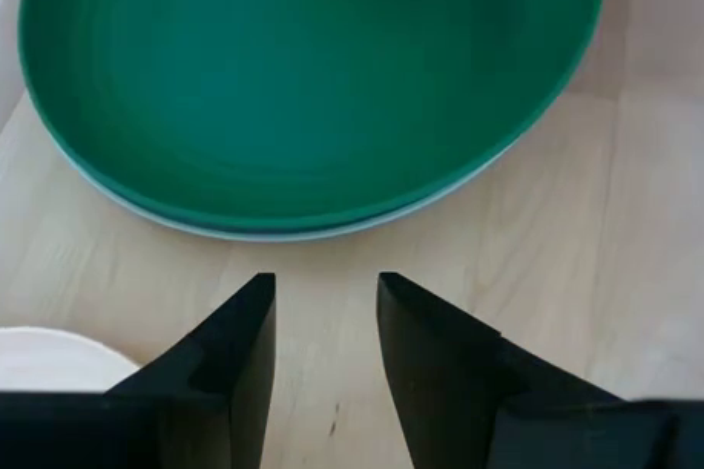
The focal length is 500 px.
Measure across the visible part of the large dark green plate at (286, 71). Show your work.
Physical size ≈ 22.0 cm
Edge pixels: (26, 78), (566, 78)
Size in the image = 566 - 26 = 540 px
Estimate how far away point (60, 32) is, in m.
0.234
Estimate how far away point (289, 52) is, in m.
0.240
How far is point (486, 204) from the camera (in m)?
0.211
